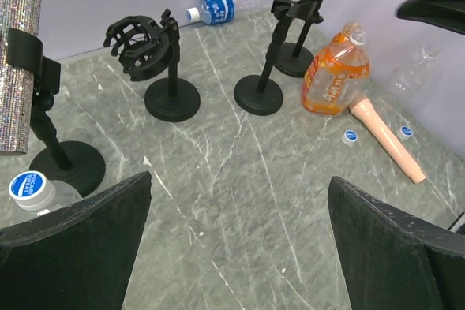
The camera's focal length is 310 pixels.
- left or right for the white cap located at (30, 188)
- Left.
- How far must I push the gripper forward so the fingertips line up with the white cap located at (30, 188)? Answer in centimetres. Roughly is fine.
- About 6 centimetres.
